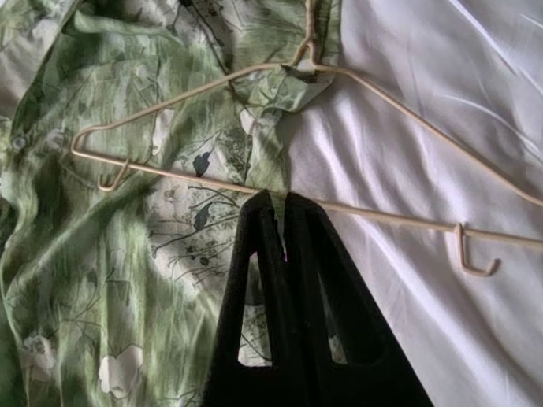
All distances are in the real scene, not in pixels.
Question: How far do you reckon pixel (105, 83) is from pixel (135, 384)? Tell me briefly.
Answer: Just about 27.1 cm.

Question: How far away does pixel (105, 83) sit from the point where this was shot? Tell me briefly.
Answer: 46.7 cm, roughly.

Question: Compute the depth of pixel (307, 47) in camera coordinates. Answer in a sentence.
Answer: I'd estimate 40.8 cm.

